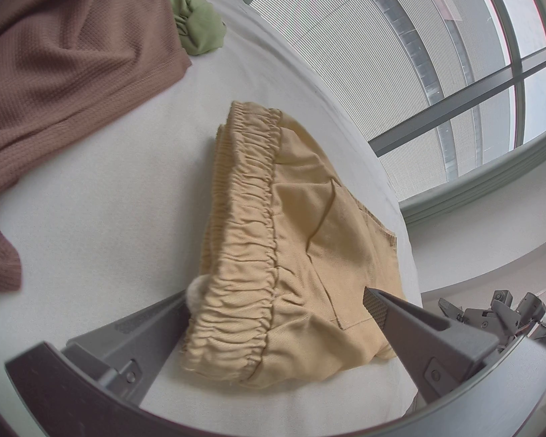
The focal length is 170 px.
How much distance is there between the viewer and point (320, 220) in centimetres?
12.7

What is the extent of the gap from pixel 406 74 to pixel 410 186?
1.032 meters

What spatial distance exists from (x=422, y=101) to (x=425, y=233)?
1.345m

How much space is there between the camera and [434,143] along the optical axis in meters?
0.994

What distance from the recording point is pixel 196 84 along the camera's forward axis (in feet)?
0.426

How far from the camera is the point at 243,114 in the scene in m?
0.094

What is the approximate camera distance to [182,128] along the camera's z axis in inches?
4.31

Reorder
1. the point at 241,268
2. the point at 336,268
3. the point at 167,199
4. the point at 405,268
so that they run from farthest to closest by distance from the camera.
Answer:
the point at 405,268 → the point at 336,268 → the point at 167,199 → the point at 241,268

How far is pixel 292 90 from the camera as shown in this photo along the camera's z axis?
0.944 feet

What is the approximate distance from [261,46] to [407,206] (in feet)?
5.941

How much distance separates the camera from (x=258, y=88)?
0.668 feet

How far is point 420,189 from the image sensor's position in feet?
4.537

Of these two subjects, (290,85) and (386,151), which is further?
(386,151)

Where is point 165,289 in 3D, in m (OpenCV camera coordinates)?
(-0.054, 0.036, 0.076)

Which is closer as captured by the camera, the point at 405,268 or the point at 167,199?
the point at 167,199

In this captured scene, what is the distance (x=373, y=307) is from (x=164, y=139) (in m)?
0.164

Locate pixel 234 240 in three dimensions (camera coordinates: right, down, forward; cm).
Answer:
(-1.5, 0.9, 6.8)

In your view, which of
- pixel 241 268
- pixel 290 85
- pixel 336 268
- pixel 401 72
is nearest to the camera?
pixel 241 268

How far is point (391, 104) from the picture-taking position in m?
0.941

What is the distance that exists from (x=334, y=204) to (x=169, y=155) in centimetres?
12.3

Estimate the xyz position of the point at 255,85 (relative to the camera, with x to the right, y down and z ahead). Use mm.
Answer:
(-26, -186, 202)

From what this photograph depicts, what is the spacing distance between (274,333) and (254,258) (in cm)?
3.3

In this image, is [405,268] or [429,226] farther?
[429,226]
